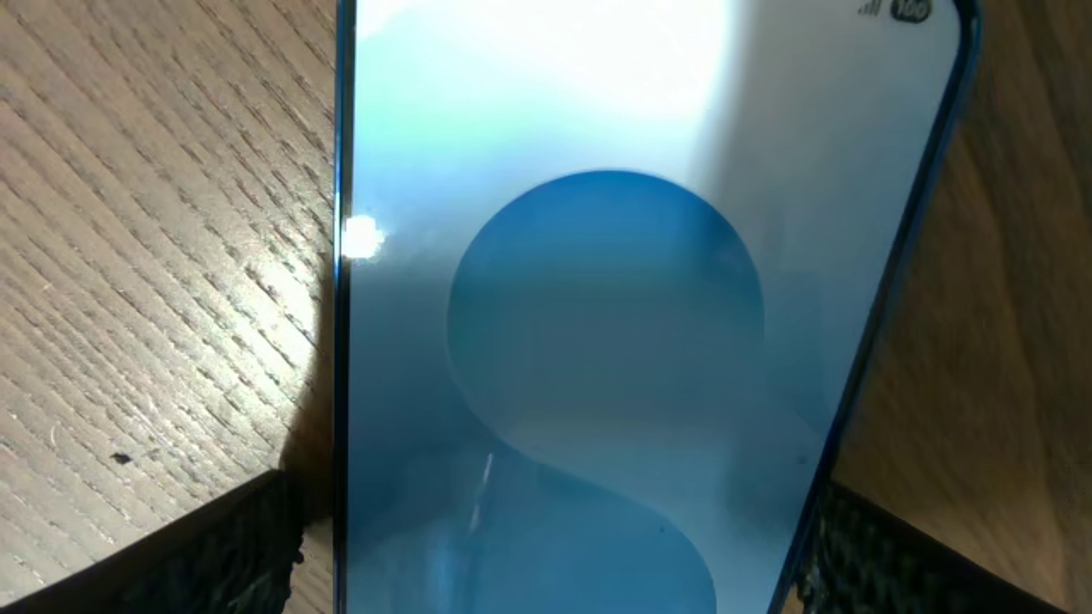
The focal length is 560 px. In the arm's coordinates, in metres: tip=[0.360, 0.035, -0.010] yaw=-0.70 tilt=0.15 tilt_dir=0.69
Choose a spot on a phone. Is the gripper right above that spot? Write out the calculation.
Phone: at (638, 167)
Where the gripper would land: (544, 503)
Gap right in the image ≈ 0.013 m
Gap up in the image ≈ 0.056 m
Image right, in the arm's axes = (cos(yaw), sin(yaw)) = (cos(-0.70), sin(-0.70)) = (0.765, -0.644)
Image up, in the arm's axes = (-sin(yaw), cos(yaw)) = (0.644, 0.765)
Move = gap right · image right + gap up · image up = 0.013 · (0.765, -0.644) + 0.056 · (0.644, 0.765) = (0.046, 0.034) m
Target = tip + move = (0.360, 0.035) + (0.046, 0.034) = (0.406, 0.069) m
Distance to move = √(0.046² + 0.034²) = 0.057 m
Lined up (within 0.02 m)? 0.057 ≥ 0.02, so no
